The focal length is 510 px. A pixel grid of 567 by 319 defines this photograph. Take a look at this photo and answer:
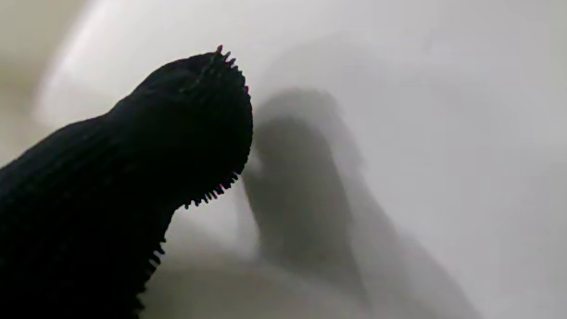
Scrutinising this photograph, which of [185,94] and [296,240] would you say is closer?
[185,94]

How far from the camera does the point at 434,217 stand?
4.07 inches

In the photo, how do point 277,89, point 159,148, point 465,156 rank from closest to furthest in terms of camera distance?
1. point 159,148
2. point 465,156
3. point 277,89

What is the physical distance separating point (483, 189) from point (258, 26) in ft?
0.21

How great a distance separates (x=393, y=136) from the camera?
0.352ft

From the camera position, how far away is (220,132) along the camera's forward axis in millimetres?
94

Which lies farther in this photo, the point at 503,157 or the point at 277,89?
the point at 277,89

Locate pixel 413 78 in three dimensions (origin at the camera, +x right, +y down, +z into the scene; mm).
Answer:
(25, -16, 107)

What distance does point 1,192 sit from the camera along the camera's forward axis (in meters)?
0.06

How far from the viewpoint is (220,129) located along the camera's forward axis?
94 millimetres

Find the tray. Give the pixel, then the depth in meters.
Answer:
[464,82], 0.102 meters

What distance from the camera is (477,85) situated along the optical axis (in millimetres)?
101

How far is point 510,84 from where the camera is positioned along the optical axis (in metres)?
0.10

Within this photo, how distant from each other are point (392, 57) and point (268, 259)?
2.02 inches

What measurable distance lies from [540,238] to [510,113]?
0.90 inches

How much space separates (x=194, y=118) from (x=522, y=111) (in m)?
0.06

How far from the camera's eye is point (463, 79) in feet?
0.34

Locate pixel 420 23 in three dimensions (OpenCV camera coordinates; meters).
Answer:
(0.026, -0.027, 0.108)
